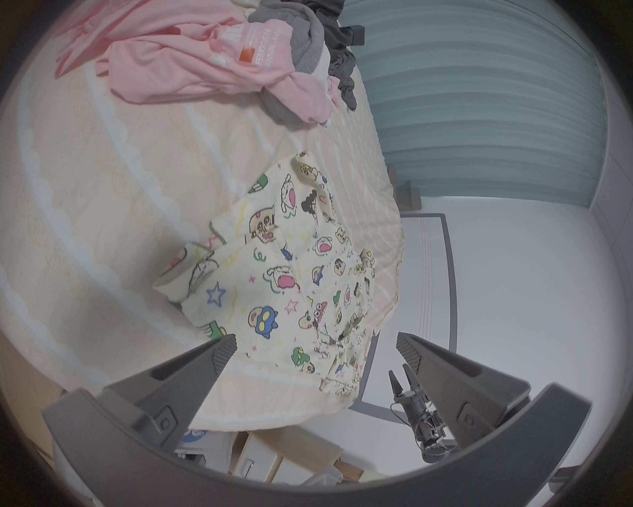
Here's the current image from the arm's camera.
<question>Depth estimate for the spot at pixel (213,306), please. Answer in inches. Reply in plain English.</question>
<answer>Along the camera's viewing axis, the spot at pixel (213,306) is 5.7 inches out.</answer>
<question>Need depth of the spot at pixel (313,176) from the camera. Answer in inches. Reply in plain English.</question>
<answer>The z-distance from the camera to the spot at pixel (313,176) is 9.9 inches.</answer>
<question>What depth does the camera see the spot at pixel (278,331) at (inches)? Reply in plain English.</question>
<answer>The camera sees the spot at pixel (278,331) at a depth of 8.9 inches.</answer>
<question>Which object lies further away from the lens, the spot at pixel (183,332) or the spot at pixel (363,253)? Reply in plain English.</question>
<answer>As for the spot at pixel (183,332) and the spot at pixel (363,253), the farther away is the spot at pixel (363,253).</answer>
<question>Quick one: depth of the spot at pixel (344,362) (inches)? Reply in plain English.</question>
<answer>The range from the camera to the spot at pixel (344,362) is 14.8 inches.</answer>
